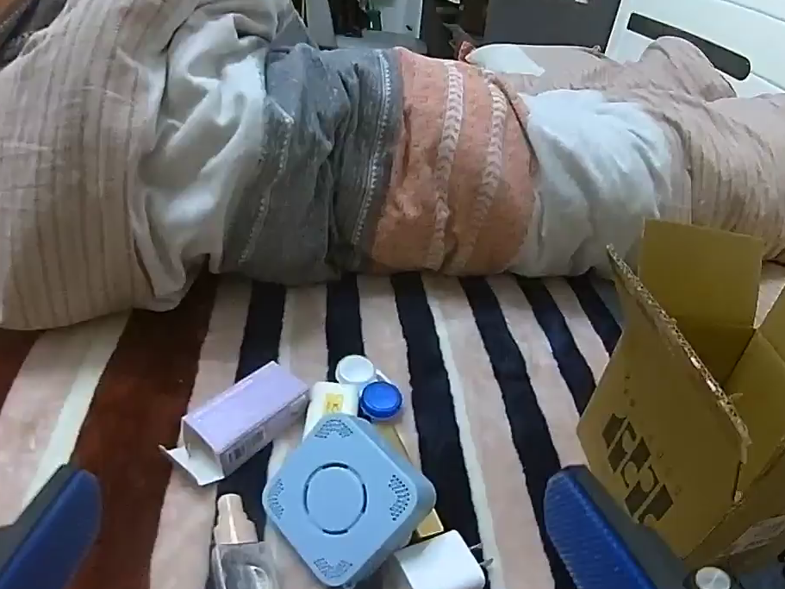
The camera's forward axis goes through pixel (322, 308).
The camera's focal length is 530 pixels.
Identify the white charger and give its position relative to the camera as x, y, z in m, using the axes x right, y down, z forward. [0.064, 0.148, 0.267]
